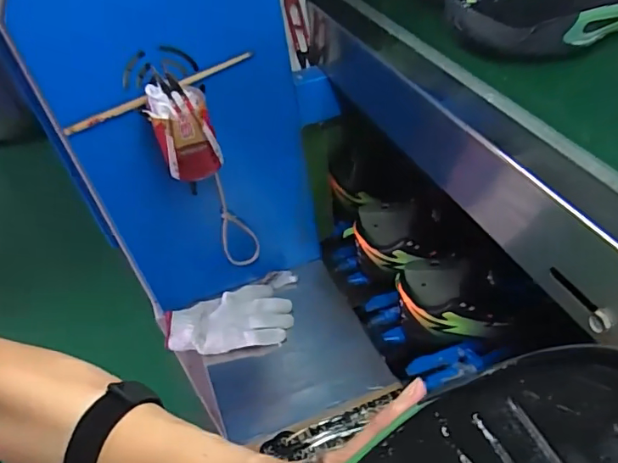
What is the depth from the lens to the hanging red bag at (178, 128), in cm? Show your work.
Edges: (156, 73), (200, 180)
Physical span across the line of sight ≈ 13.5 cm
Span in pixels = √((200 − 156)² + (180 − 73)²) = 116 px
Focal length ≈ 510 px
Distance = focal length × physical span / span in pixels = 510 × 13.5 / 116 = 59.4 cm
